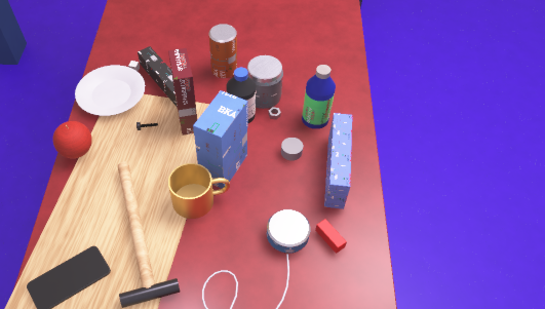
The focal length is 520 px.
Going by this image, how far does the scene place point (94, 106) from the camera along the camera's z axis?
1.219m

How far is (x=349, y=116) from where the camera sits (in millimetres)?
1129

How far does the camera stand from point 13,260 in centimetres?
194.0

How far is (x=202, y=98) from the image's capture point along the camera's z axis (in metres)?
1.261

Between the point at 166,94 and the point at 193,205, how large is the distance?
364mm

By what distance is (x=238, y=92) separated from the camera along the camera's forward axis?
113.6cm

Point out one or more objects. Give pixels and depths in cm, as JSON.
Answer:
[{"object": "box", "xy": [222, 137], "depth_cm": 96.4}, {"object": "cylinder", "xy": [292, 149], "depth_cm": 114.5}, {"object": "block", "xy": [331, 236], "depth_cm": 101.4}, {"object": "plate", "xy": [110, 90], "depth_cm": 125.7}]

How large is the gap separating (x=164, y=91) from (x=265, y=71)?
0.858 feet

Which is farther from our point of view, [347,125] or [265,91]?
[265,91]

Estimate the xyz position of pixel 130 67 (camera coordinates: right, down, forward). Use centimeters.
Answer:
(-36.0, -22.3, 129.6)

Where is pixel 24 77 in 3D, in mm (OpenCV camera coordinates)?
(-1272, -398, 2555)

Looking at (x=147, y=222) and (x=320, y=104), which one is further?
(x=320, y=104)

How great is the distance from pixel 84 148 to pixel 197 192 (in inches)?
10.60

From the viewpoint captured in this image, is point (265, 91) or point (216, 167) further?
point (265, 91)

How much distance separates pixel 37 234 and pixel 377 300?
0.684 metres

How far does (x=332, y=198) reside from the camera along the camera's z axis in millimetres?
1057

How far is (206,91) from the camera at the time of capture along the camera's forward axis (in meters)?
1.275

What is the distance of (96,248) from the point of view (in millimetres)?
988
